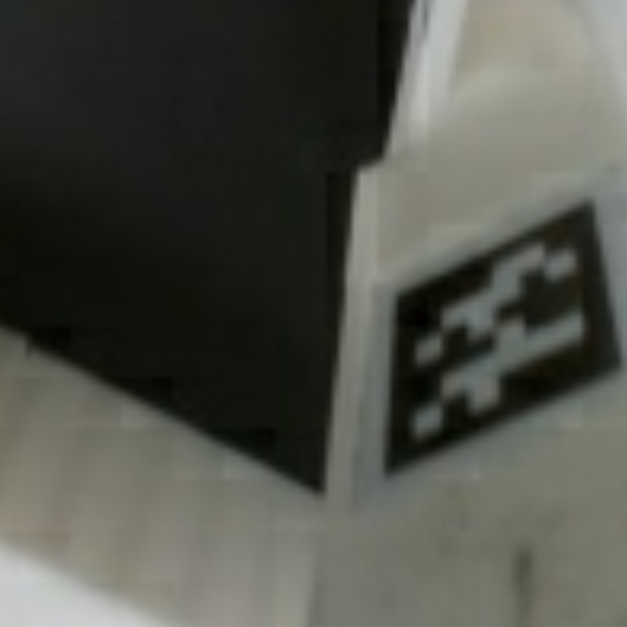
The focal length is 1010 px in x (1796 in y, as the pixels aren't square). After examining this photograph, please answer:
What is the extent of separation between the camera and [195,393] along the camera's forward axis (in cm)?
16.2

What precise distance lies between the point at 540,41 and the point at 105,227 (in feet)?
0.223

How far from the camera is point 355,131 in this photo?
0.149m

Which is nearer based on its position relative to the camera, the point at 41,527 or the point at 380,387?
the point at 380,387

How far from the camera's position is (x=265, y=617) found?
0.144 m

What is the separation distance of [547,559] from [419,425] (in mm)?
18

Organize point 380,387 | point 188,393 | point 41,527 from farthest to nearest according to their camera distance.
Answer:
point 188,393 > point 41,527 > point 380,387

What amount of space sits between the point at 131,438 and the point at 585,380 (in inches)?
3.63

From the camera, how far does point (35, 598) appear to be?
138 mm

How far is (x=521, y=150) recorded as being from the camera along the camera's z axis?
107 millimetres

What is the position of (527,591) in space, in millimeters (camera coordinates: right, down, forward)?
(15, 11, 68)

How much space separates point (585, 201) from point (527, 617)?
37mm

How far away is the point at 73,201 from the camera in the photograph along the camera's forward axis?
156mm

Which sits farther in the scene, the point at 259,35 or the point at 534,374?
the point at 259,35

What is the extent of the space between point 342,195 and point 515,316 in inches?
2.58

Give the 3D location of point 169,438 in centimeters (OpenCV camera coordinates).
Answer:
(-2.2, 1.1, 15.9)

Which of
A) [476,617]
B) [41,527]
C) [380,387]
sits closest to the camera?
[476,617]

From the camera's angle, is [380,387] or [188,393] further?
[188,393]

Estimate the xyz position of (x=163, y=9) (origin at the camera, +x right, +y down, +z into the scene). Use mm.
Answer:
(-22, -25, 147)

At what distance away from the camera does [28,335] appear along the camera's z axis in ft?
0.534

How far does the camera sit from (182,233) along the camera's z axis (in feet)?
0.511

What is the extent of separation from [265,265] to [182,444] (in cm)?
2.0

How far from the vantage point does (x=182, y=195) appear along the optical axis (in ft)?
0.506
